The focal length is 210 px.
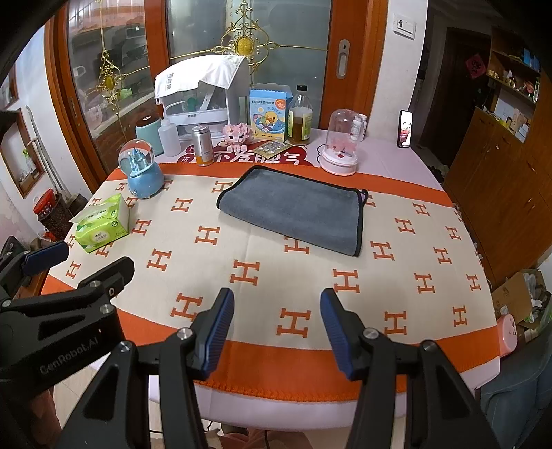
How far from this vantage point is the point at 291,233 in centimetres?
39.2

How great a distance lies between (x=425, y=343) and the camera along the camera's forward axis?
0.067 metres

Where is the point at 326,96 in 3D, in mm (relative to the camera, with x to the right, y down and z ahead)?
(186, -527, 648)

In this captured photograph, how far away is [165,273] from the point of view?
343 millimetres

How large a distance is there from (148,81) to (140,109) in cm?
45.5

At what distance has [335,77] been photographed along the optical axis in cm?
58.4

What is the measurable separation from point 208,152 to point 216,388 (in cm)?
54.4

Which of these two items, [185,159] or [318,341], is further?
[185,159]

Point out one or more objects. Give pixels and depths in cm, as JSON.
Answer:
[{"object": "towel", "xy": [293, 211], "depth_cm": 43.0}]

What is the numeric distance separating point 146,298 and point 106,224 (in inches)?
7.53

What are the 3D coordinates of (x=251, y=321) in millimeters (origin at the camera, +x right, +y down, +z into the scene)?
(-38, 127, 299)

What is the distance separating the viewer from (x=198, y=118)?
0.585 metres

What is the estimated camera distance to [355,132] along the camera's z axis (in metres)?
0.454

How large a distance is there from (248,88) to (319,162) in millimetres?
416

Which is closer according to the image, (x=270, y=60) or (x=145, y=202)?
(x=145, y=202)

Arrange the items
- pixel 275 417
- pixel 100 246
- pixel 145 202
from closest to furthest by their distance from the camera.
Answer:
pixel 275 417
pixel 100 246
pixel 145 202

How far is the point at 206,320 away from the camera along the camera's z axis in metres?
0.092

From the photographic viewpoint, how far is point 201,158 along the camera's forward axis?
530mm
